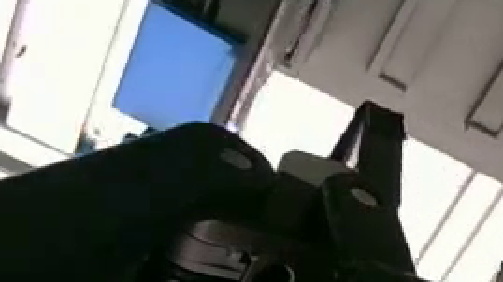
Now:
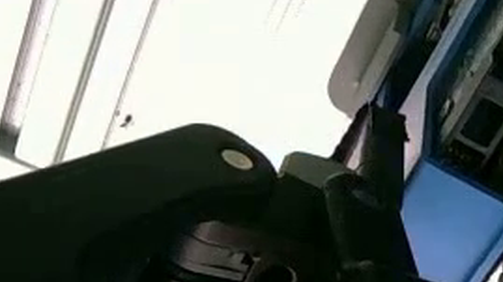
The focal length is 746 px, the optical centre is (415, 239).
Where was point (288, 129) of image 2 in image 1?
hidden
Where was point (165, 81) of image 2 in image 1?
[52, 11]
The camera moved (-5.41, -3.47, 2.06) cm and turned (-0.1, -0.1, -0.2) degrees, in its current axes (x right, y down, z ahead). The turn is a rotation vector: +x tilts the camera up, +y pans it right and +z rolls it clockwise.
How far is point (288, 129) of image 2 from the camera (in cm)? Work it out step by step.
In image 1: hidden, so can't triangulate
Depth by eye ≈ 29.7 cm
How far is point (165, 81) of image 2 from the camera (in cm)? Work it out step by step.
In image 1: (52, 11)
Lens distortion: small
With the camera's turn undone = (52, 11) rotated by (0.1, 0.1, 0.2) degrees = (54, 9)
Parallax in x = 54 - 165 = -111 px
Pixels from centre = 54 - 415 = -361 px
Depth = (focal length × move right - pixels from centre × move ahead) / parallax = (746 × (-5.41) - (-361) × 2.06) / (-111) = (-4035.86 - (-743.66)) / (-111) = -3292.2 / (-111) = 29.7 cm
